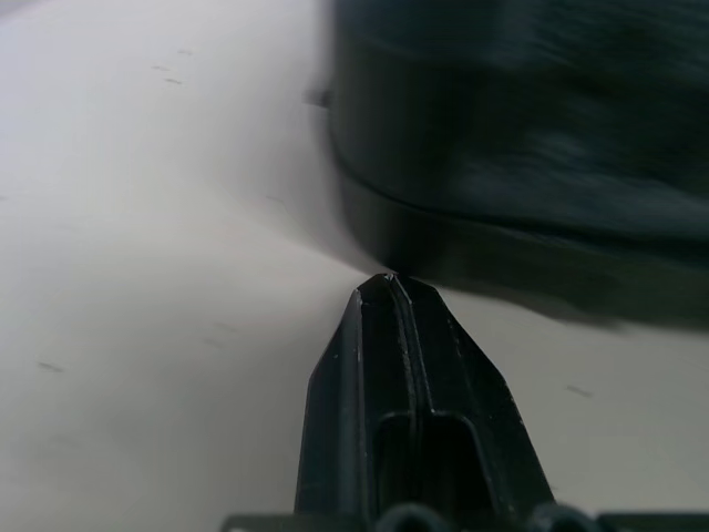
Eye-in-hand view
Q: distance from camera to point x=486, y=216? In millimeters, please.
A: I'd estimate 72 millimeters.
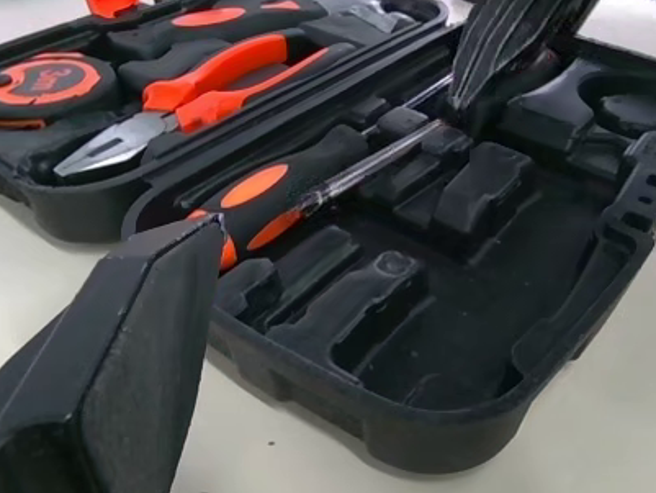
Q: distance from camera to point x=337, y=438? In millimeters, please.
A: I'd estimate 173 millimeters.
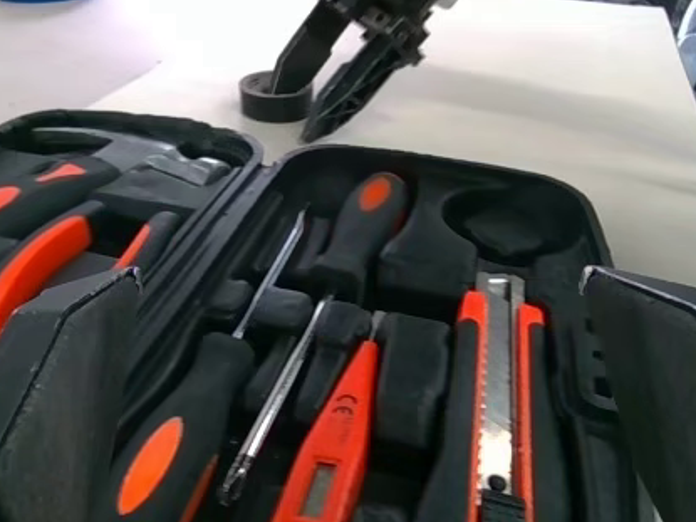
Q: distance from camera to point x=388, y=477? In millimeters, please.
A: I'd estimate 189 millimeters.
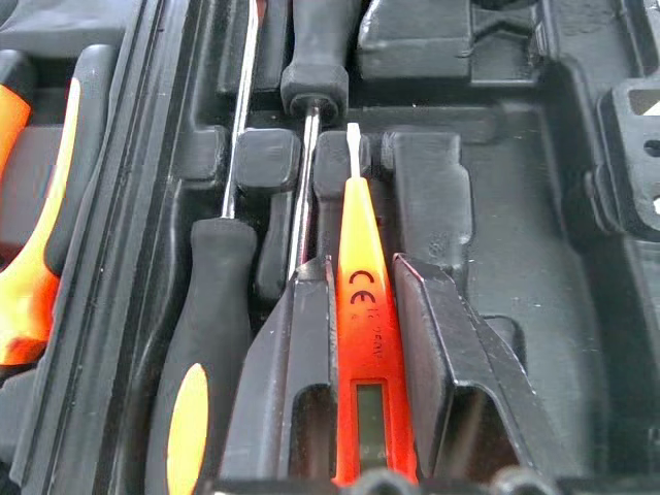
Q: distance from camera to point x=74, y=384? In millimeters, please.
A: I'd estimate 98 millimeters.
